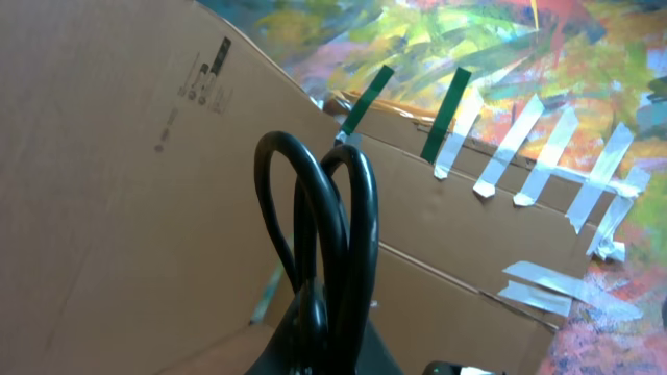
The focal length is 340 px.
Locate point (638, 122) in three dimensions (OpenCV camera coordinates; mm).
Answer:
(835, -180, 922)

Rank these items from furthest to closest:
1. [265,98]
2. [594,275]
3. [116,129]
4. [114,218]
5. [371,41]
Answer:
[371,41] > [594,275] > [265,98] > [114,218] > [116,129]

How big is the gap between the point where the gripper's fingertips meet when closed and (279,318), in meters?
1.187

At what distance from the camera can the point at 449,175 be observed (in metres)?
1.057

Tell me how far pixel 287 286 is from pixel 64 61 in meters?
0.956

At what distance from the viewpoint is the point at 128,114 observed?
47.8 centimetres

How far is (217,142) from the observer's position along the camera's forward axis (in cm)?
65.6

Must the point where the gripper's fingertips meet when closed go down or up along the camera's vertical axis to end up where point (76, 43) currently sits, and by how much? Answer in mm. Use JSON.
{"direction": "up", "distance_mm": 202}

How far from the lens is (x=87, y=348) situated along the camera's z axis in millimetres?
576

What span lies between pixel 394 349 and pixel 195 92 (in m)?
0.932

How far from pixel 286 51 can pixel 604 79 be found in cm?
104.0

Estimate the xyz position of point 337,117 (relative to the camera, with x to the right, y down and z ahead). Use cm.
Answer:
(0.9, -24.8, 118.8)

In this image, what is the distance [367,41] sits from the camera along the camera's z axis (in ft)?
3.922

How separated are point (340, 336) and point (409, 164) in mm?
1061

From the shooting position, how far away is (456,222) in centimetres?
103.7

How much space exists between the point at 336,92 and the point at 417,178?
426mm

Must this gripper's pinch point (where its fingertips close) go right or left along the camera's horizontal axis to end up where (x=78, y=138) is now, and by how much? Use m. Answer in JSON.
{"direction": "left", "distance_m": 0.328}

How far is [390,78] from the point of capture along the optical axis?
3.782 ft

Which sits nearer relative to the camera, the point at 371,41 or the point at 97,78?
the point at 97,78

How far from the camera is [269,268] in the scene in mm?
1112

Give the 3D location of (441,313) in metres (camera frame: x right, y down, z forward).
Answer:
(0.325, 0.381, 1.027)

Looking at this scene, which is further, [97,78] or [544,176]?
[544,176]

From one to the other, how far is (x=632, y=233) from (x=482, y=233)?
377mm

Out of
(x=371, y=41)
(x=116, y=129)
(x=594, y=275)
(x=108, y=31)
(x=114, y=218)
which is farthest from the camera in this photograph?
(x=371, y=41)

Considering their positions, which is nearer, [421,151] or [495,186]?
[495,186]

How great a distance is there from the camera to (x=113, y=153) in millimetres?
480

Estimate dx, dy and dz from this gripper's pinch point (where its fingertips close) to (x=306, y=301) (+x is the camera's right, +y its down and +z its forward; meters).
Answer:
(-0.006, -0.006, -0.014)
